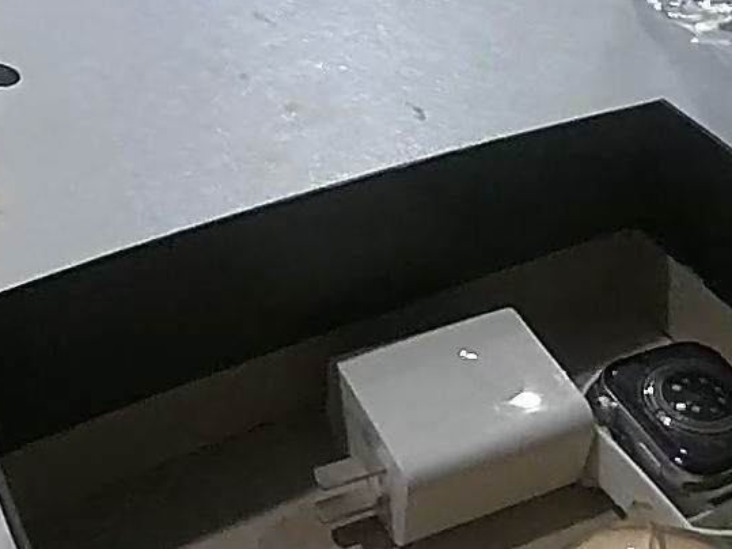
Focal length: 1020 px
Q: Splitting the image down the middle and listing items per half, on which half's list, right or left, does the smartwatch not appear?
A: left
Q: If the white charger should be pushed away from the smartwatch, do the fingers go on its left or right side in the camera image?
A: right
